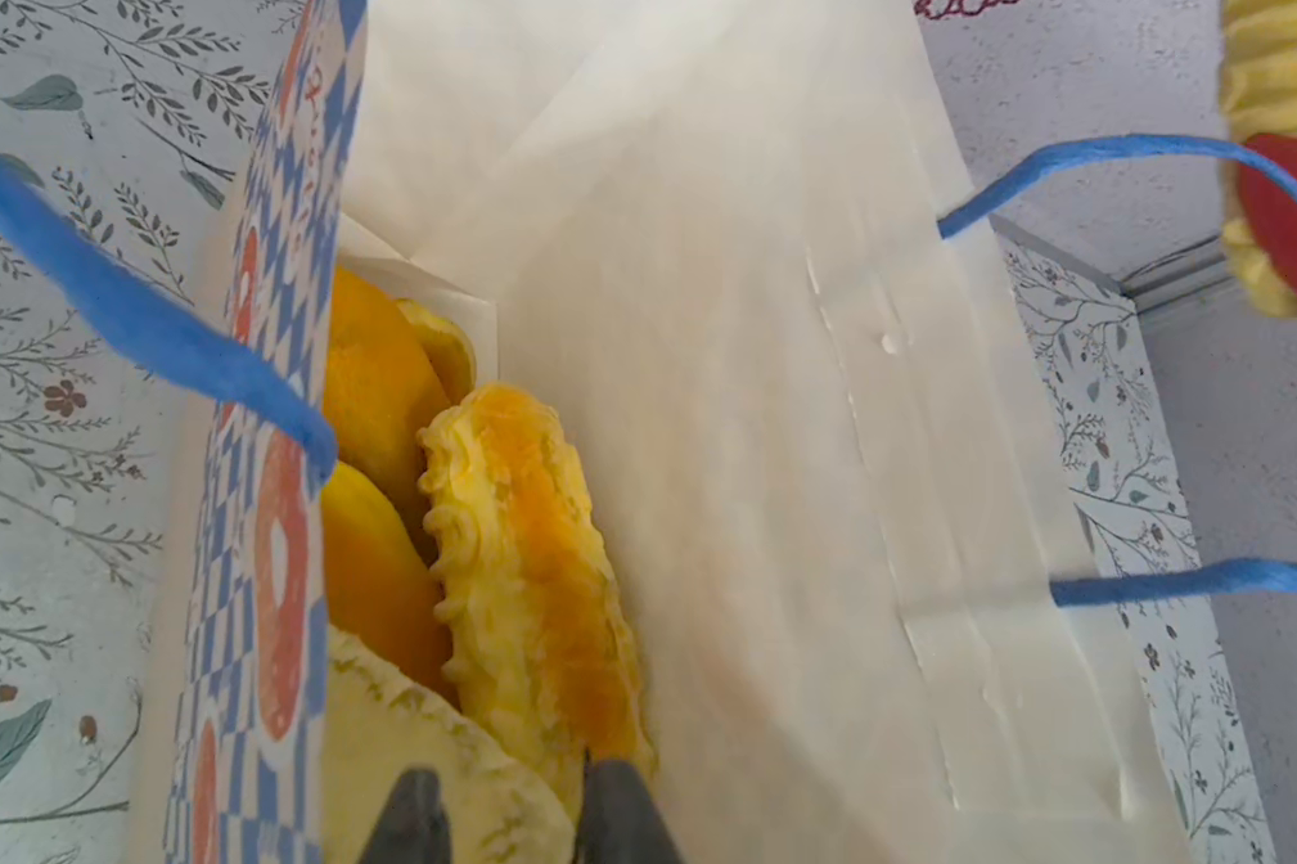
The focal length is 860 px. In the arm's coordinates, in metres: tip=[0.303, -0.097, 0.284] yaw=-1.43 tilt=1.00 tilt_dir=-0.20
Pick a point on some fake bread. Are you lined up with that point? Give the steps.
Fake bread: pixel (543, 667)
Spot straight below the gripper: (158, 786)
Offset right in the picture ≈ 0.090 m
Offset up in the picture ≈ 0.031 m
Picture right, in the arm's axes = (cos(yaw), sin(yaw)) = (cos(-1.43), sin(-1.43)) = (0.140, -0.990)
Picture up, in the arm's axes = (-sin(yaw), cos(yaw)) = (0.990, 0.140)
Move = offset right · picture right + offset up · picture up = 0.090 · (0.140, -0.990) + 0.031 · (0.990, 0.140) = (0.043, -0.085) m
Goal = tip + move = (0.303, -0.097) + (0.043, -0.085) = (0.346, -0.182) m
Length of the move = √(0.043² + (-0.085)²) = 0.095 m
Lined up (within 0.02 m)? 0.095 ≥ 0.02, so no
